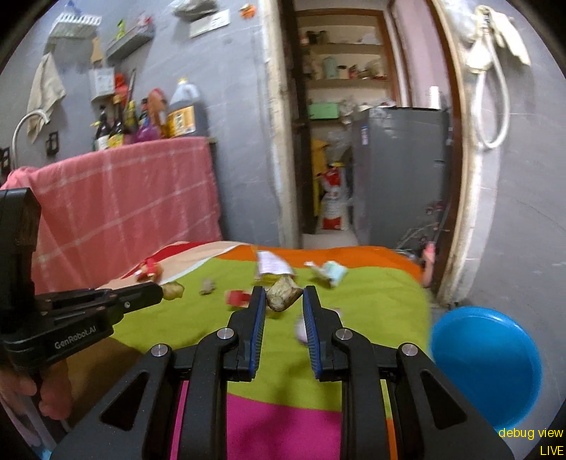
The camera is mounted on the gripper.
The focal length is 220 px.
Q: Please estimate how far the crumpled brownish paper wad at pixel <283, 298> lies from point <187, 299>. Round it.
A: roughly 22 centimeters
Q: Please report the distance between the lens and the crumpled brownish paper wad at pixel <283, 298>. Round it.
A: roughly 12 centimeters
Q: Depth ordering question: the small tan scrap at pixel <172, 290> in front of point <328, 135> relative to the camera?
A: yes
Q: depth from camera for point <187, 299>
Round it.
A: roughly 28 centimeters
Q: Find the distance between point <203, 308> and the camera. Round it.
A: roughly 27 centimeters
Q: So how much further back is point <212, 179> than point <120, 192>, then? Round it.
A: roughly 34 centimeters
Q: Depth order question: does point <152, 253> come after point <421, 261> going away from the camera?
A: no
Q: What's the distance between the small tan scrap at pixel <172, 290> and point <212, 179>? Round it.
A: roughly 56 centimeters
